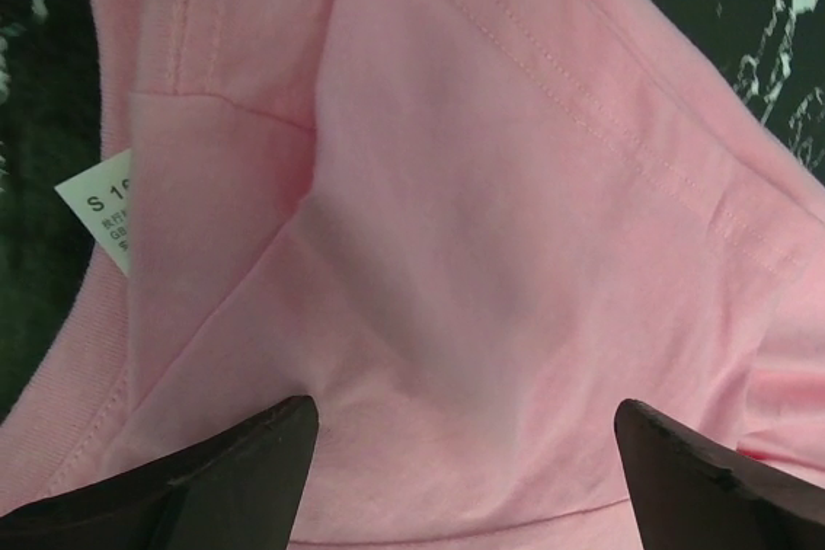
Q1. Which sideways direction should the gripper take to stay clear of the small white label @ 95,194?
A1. right

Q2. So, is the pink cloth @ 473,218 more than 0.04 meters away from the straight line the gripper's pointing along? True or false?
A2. false

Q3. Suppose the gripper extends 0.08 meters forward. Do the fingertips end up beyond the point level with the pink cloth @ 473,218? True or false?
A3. true

